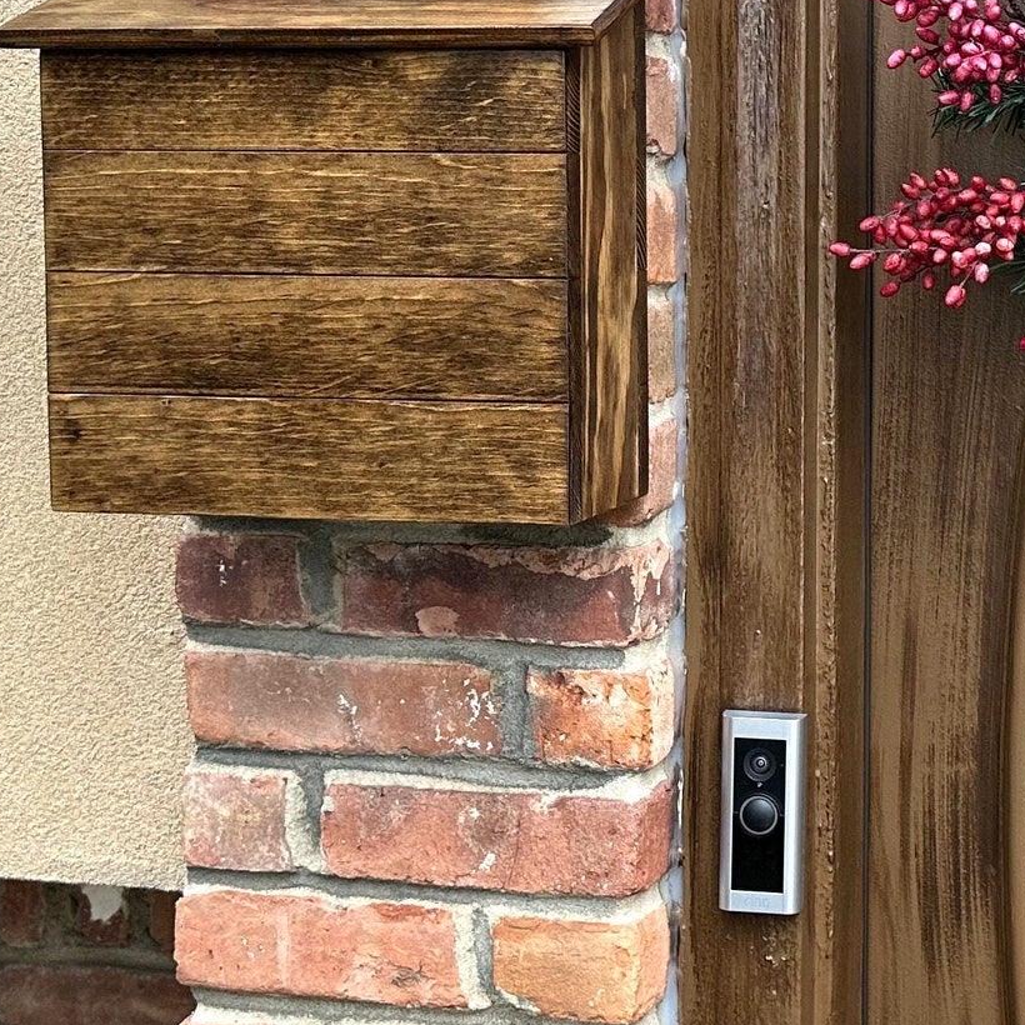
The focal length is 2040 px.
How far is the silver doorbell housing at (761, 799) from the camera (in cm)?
134.9
